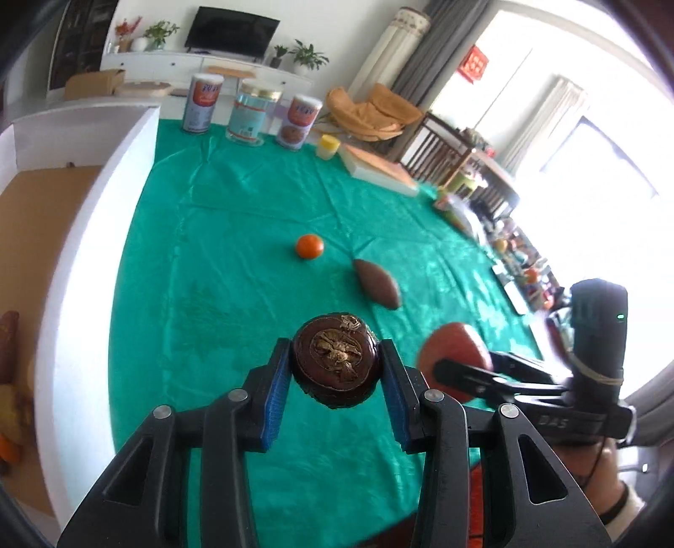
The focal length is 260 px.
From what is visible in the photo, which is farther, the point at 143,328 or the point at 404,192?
the point at 404,192

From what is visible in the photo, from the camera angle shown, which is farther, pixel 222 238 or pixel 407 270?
pixel 407 270

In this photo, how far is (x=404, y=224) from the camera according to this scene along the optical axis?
0.54m

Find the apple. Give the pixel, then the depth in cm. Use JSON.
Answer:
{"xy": [455, 358], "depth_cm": 17.1}

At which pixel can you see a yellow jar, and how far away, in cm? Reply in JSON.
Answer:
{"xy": [327, 146], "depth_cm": 54.7}

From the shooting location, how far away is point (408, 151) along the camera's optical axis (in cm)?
237.7

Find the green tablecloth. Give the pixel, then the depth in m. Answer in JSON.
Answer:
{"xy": [236, 261], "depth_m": 0.283}

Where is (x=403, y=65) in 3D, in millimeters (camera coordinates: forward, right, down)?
(2038, 759, -2312)

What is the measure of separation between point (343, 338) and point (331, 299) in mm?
204

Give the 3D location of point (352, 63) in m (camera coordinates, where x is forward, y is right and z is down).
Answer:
(2.167, 0.209, -2.417)

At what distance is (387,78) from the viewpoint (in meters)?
2.15

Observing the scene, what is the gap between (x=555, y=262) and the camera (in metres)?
2.34

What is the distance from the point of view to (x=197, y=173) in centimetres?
34.4

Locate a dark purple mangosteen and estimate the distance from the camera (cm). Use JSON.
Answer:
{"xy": [335, 363], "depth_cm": 10.2}

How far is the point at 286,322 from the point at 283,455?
0.14 m

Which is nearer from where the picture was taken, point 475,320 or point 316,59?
point 475,320

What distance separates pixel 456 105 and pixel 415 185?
2401mm

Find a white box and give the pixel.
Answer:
(76, 236)

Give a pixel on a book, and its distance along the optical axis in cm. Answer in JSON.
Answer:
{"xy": [379, 169], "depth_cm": 60.5}

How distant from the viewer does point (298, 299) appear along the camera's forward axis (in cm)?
29.2

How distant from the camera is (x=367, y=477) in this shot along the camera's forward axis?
19.3cm

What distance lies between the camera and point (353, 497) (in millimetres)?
175

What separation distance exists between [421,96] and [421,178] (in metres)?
0.92
